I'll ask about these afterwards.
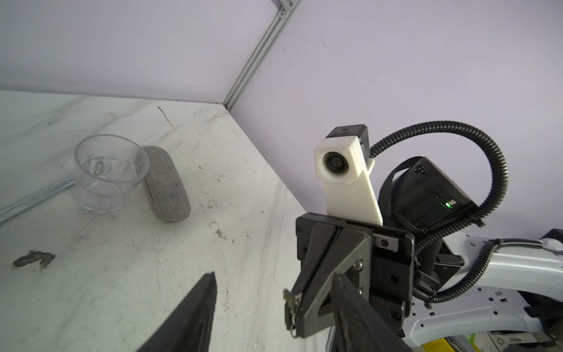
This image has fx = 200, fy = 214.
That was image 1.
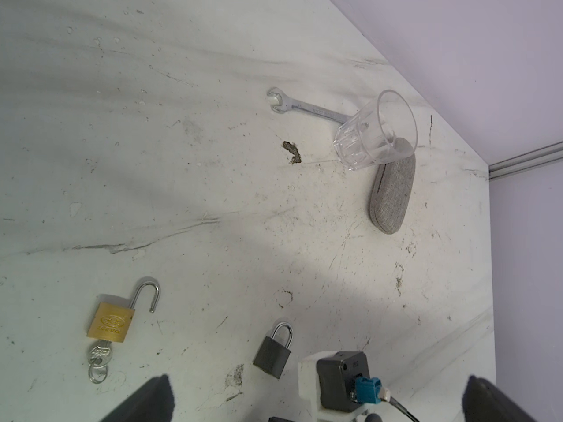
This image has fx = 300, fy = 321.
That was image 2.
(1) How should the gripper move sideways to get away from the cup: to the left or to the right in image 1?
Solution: right
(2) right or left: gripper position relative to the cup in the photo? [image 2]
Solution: left
